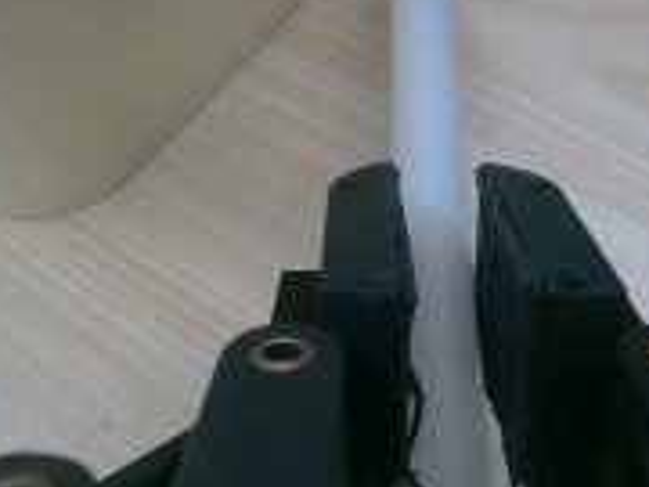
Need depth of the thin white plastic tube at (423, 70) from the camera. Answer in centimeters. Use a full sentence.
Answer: The z-distance from the camera to the thin white plastic tube at (423, 70) is 14.3 centimeters.
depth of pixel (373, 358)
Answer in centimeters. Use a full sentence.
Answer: Looking through the camera, pixel (373, 358) is about 7.8 centimeters away.
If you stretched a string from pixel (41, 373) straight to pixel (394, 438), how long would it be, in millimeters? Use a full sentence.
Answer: A string stretched from pixel (41, 373) to pixel (394, 438) would measure 91 millimeters.
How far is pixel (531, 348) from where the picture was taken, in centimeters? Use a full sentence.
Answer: The distance from the camera to pixel (531, 348) is 7.6 centimeters.
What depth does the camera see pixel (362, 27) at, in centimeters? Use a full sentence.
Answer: Measured from the camera, pixel (362, 27) is 18.5 centimeters away.
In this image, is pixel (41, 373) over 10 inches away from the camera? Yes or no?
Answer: no
